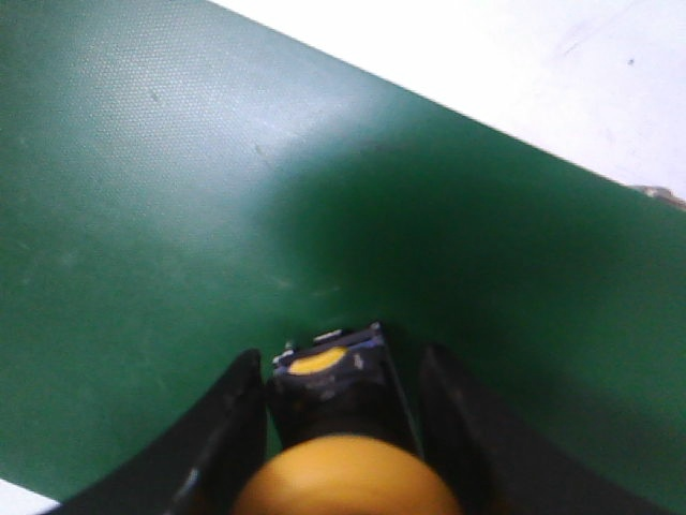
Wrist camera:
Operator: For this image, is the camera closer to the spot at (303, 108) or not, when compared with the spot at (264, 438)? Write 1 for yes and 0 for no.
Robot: 0
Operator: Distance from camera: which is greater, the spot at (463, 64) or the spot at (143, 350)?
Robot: the spot at (463, 64)
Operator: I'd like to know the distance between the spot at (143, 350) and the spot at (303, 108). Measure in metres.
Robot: ~0.082 m
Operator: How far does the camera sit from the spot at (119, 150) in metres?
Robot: ~0.146 m
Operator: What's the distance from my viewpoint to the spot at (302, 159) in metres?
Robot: ~0.147 m
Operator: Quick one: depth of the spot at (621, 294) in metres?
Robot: ~0.152 m
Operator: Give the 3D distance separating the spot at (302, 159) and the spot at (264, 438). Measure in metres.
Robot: ~0.075 m
